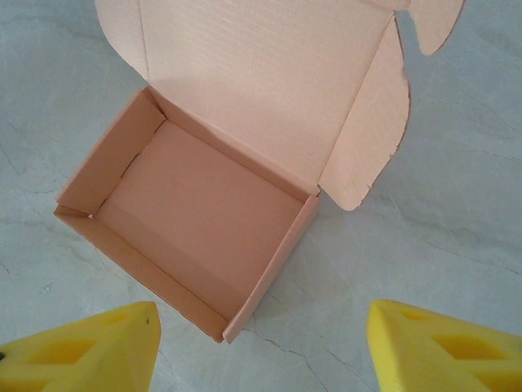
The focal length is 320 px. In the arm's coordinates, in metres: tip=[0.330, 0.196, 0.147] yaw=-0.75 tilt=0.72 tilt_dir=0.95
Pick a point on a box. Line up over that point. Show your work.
Box: pixel (196, 216)
Spot straight below the gripper: (284, 296)
Offset right in the image ≈ -0.064 m
Offset up in the image ≈ 0.058 m
Image right, in the arm's axes = (cos(yaw), sin(yaw)) = (cos(-0.75), sin(-0.75)) = (0.732, -0.682)
Image up, in the arm's axes = (-sin(yaw), cos(yaw)) = (0.682, 0.732)
Move = offset right · image right + offset up · image up = -0.064 · (0.732, -0.682) + 0.058 · (0.682, 0.732) = (-0.007, 0.086) m
Target = tip + move = (0.330, 0.196) + (-0.007, 0.086) = (0.323, 0.282) m
Length of the move = √((-0.007)² + 0.086²) = 0.086 m
Already lined up (within 0.02 m)? 0.086 ≥ 0.02, so no
